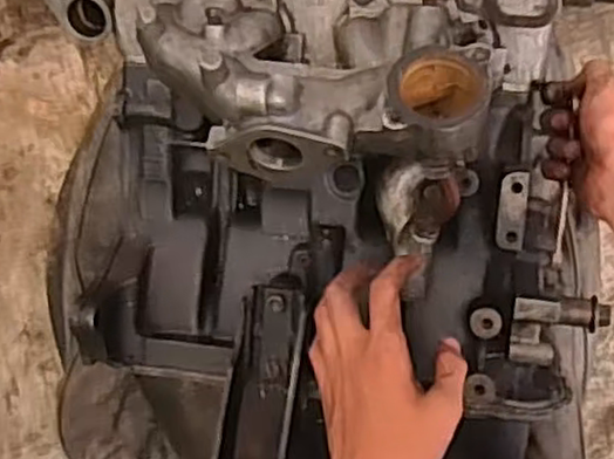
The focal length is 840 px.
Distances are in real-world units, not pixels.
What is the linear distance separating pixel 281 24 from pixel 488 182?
184 millimetres

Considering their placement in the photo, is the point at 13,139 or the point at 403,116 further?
the point at 13,139

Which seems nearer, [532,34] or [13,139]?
[532,34]

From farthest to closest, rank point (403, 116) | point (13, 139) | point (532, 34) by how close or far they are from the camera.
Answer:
point (13, 139) → point (532, 34) → point (403, 116)

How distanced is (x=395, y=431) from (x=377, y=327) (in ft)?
0.209

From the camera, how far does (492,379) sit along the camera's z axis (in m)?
0.600

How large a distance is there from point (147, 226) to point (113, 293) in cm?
5.9

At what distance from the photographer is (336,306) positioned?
1.728 ft

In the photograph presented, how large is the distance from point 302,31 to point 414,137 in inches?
6.22

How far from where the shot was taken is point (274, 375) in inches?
23.65

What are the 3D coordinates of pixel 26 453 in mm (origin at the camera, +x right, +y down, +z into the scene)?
(-461, 370, 1388)

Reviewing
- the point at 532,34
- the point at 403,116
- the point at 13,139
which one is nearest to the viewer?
the point at 403,116

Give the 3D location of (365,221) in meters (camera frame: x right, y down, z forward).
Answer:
(0.044, -0.006, 0.630)

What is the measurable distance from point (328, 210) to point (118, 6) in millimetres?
223

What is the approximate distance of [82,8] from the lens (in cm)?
65.3

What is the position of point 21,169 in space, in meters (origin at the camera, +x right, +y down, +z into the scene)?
(-0.490, -0.103, 1.458)

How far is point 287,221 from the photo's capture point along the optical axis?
0.639m

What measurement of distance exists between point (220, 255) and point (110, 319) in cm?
9.6

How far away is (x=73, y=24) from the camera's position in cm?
65.3

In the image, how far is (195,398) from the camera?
663 millimetres

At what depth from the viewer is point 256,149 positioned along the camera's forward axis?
53.8 centimetres

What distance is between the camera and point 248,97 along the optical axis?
1.651 feet
